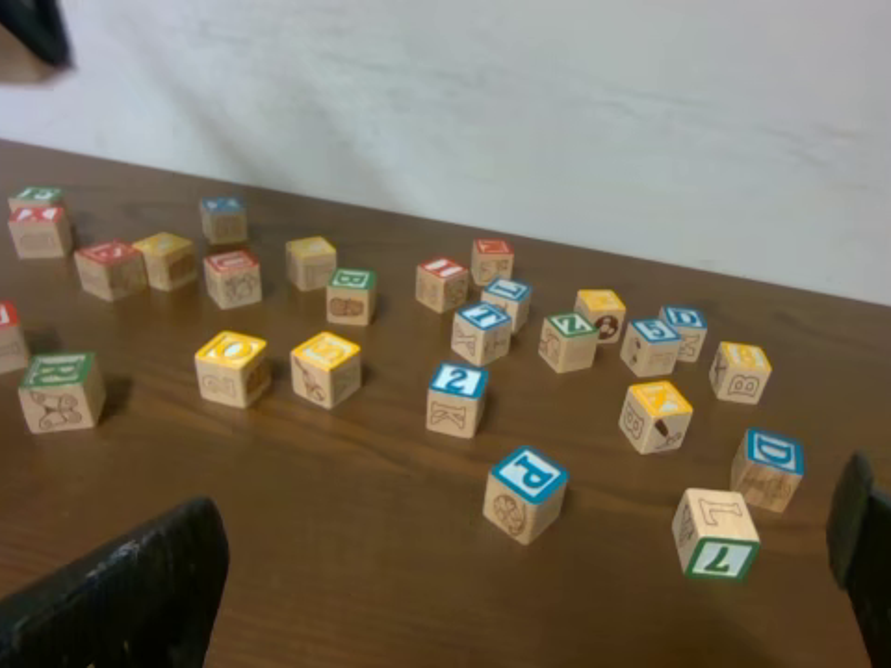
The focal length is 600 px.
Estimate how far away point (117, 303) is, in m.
0.425
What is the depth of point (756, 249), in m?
0.604
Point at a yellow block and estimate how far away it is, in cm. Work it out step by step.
Position in the image: (234, 349)
Opposite edges: (206, 343), (256, 356)
Size in the image = √((256 - 206)² + (356 - 343)²) = 52 px
Physical size ≈ 3.1 cm
Distance from the camera = focal length · physical size / size in the image = 600 · 3.1 / 52 = 35.8 cm
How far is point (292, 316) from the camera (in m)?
0.441
